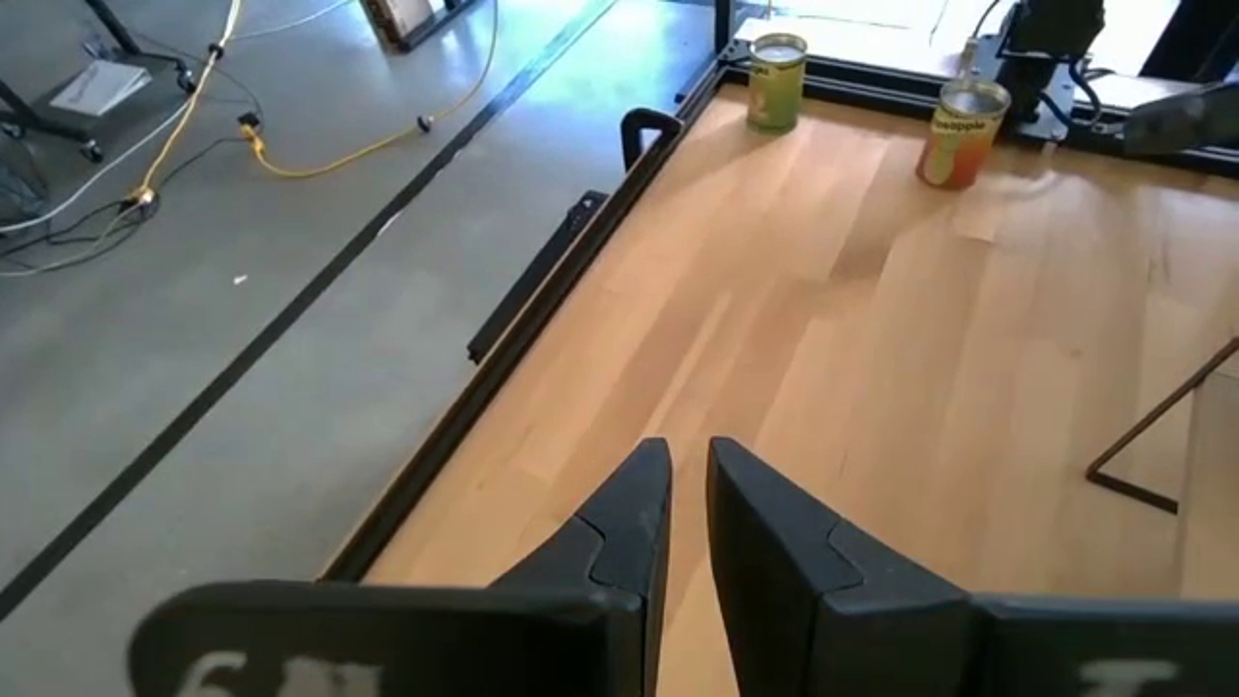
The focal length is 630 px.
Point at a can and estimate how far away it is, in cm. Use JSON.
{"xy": [974, 99], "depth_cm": 63.9}
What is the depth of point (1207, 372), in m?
0.377
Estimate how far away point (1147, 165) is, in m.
0.701
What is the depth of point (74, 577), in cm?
143.0
